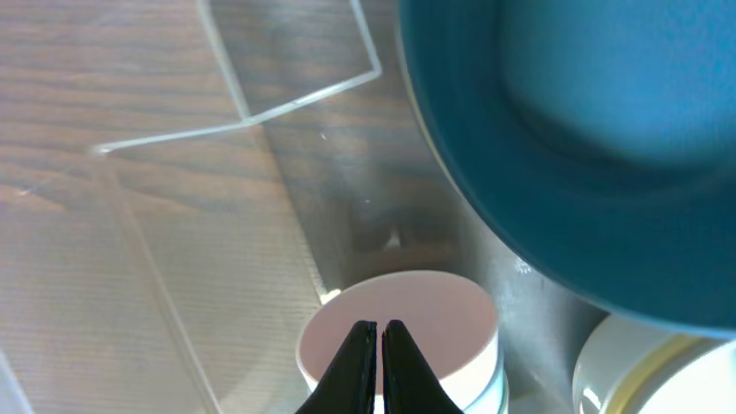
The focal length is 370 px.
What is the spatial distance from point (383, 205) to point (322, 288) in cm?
5.6

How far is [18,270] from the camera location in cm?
21.2

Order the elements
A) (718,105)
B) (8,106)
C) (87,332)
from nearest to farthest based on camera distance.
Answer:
1. (718,105)
2. (8,106)
3. (87,332)

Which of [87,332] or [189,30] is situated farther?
[87,332]

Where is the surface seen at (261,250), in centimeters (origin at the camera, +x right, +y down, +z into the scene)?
(-5.8, 2.3, 19.8)

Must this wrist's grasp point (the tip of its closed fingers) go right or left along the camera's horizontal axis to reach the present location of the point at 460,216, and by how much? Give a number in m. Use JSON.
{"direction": "right", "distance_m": 0.046}

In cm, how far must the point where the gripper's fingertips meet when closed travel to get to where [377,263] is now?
10.0

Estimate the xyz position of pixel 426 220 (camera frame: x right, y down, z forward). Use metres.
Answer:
(0.028, 0.006, 0.189)

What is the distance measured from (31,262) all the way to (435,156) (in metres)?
0.233

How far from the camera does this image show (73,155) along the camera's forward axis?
0.197 meters

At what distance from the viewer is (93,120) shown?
0.632 feet

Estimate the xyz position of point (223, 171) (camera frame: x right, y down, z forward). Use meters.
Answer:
(-0.076, -0.018, 0.192)

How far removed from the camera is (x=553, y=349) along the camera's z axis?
0.195 metres

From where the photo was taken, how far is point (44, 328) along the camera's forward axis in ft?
0.714

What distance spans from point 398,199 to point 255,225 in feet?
0.249

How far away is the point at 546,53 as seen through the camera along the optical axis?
0.551 ft

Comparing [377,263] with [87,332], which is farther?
[87,332]

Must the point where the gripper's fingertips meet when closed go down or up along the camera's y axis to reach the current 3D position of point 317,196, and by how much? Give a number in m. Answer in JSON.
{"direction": "up", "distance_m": 0.040}

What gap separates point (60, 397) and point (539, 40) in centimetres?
33.2

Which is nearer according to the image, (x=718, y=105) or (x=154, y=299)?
(x=718, y=105)

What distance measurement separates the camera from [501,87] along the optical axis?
0.172 meters

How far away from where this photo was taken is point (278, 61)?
18.1 cm

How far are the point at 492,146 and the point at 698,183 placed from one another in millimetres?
97

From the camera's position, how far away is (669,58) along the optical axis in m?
0.164

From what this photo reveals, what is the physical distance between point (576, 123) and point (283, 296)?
0.558 ft

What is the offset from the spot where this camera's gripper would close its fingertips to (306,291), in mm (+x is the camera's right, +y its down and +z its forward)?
(-34, 11, 106)

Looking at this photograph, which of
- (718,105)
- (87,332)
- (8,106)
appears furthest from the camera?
(87,332)
